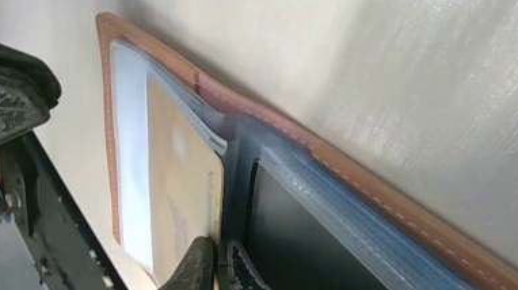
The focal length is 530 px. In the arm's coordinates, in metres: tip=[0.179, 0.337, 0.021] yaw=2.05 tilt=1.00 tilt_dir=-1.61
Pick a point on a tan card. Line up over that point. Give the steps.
Tan card: at (185, 164)
Where the gripper would land: (248, 235)
Offset right in the image ≈ -0.014 m
Offset up in the image ≈ 0.020 m
Image right, in the arm's axes = (cos(yaw), sin(yaw)) = (cos(2.05), sin(2.05)) = (-0.461, 0.887)
Image up, in the arm's axes = (-sin(yaw), cos(yaw)) = (-0.887, -0.461)
Move = offset right × image right + offset up × image up = -0.014 × (-0.461, 0.887) + 0.020 × (-0.887, -0.461) = (-0.011, -0.022) m
Target = tip + move = (0.179, 0.337) + (-0.011, -0.022) = (0.168, 0.315) m
Length of the move = √((-0.011)² + (-0.022)²) = 0.025 m
Lined up to begin with (within 0.02 m)? 0.025 ≥ 0.02, so no
